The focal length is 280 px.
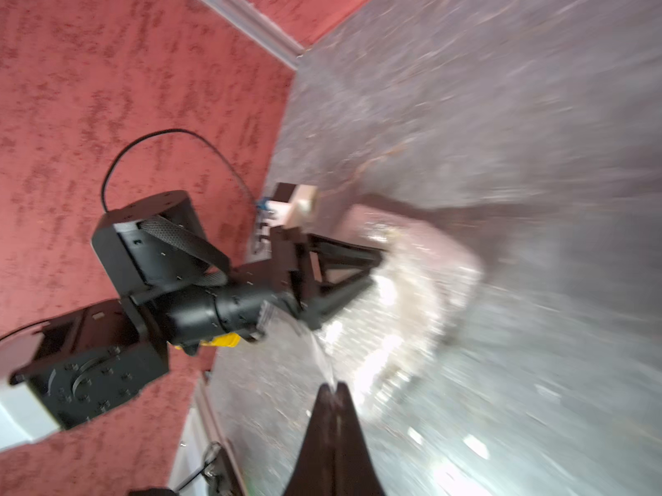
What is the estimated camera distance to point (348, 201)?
371mm

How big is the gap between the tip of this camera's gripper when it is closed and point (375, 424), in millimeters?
198

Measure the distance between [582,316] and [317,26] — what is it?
25.43 inches

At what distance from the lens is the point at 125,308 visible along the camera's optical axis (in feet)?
0.676

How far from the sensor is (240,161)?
2.037 ft

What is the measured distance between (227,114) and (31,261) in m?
0.427

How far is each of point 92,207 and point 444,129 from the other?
59.1cm

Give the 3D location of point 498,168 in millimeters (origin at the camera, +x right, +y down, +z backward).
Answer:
(134, -59, -224)

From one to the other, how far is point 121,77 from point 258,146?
0.262 meters

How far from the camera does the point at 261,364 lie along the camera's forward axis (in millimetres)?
457

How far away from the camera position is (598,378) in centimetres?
15.5

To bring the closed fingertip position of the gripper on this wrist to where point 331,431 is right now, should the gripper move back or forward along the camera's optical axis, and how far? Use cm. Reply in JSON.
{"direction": "back", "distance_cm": 2.3}

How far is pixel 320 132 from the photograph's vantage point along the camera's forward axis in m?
0.472

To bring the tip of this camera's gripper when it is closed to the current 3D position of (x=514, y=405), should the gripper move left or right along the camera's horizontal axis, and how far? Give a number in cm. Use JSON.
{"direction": "right", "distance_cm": 11.9}

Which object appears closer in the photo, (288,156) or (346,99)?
(346,99)

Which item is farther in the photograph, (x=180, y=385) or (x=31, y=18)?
(x=180, y=385)

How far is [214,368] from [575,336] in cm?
63.6

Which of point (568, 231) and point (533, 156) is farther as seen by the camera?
point (533, 156)

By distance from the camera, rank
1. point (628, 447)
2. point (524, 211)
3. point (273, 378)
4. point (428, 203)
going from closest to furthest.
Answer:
point (628, 447)
point (524, 211)
point (428, 203)
point (273, 378)

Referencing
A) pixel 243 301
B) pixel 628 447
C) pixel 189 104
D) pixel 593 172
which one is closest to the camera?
pixel 628 447

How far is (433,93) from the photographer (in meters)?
0.293

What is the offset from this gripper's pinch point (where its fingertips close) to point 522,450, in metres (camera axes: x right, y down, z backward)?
(0.118, 0.067, -0.078)

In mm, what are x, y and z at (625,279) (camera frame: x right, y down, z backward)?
(163, 16, -155)

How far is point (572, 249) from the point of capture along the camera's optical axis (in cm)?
17.6

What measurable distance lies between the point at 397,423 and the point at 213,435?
445 mm

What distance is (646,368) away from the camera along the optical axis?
5.62 inches

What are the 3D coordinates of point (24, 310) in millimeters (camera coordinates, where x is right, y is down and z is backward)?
(-529, 101, -475)
